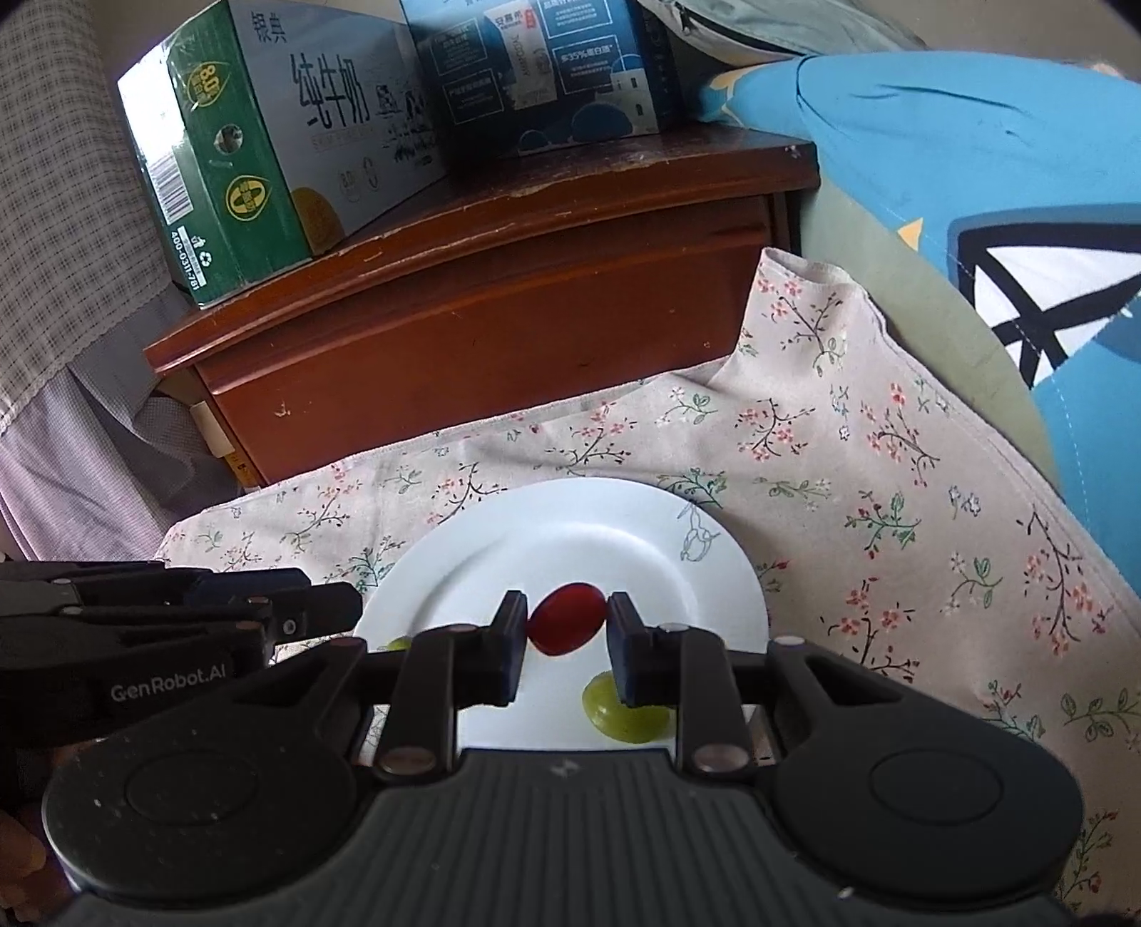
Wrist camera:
Question: Between the red fruit and the white plate, which is at greater depth?
Answer: The white plate.

Question: The red fruit width (mm)? No need to be exact.
Answer: 23 millimeters.

